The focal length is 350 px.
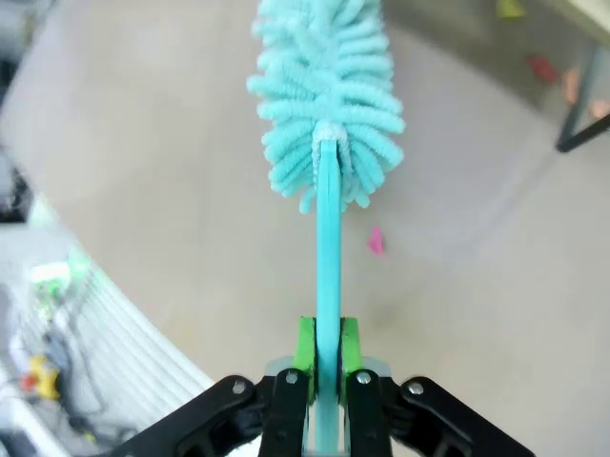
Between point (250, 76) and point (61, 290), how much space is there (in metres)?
0.539

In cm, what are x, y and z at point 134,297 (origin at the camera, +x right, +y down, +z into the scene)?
(-19.8, 7.3, 36.7)

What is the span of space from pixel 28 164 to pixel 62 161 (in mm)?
110

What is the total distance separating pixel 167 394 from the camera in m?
0.518

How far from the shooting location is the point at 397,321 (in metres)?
0.298

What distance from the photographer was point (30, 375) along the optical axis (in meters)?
0.523

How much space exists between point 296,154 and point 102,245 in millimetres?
345

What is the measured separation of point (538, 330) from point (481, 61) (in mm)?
264

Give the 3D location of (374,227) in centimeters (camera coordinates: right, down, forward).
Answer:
(6.3, -0.8, 30.2)

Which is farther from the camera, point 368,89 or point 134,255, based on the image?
point 134,255

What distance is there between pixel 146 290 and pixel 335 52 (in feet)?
1.077

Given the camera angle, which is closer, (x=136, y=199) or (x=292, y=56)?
(x=292, y=56)

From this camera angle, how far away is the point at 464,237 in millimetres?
282

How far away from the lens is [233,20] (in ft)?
1.086

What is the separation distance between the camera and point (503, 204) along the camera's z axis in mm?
272

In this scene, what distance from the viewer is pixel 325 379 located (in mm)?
127

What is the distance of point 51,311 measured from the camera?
1.731ft

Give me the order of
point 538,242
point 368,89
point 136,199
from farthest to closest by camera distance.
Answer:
point 136,199, point 538,242, point 368,89

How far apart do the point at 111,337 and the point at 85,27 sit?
0.542 m

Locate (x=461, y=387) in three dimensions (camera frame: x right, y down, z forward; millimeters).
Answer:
(152, 145, 284)

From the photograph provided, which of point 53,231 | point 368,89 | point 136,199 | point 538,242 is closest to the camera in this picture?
point 368,89

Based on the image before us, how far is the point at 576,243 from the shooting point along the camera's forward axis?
253 millimetres

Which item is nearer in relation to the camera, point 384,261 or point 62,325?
point 384,261
